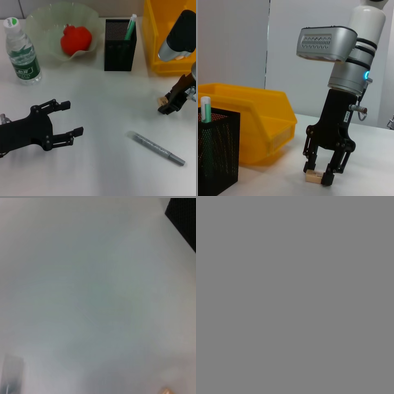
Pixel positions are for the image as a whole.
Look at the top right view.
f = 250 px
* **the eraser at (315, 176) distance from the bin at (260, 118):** 5.1in
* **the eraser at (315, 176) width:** 1.0in
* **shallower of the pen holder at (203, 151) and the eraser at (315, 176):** The pen holder
